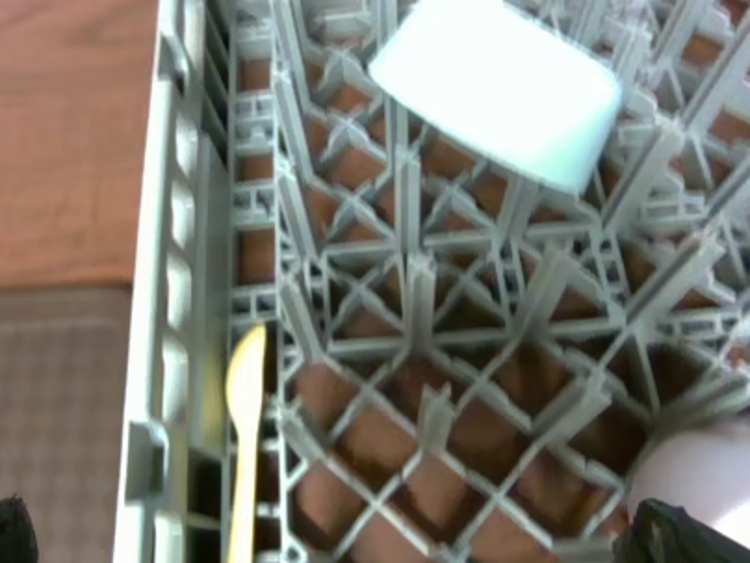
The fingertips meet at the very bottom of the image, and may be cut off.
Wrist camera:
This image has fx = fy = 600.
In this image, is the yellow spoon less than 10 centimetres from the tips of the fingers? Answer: no
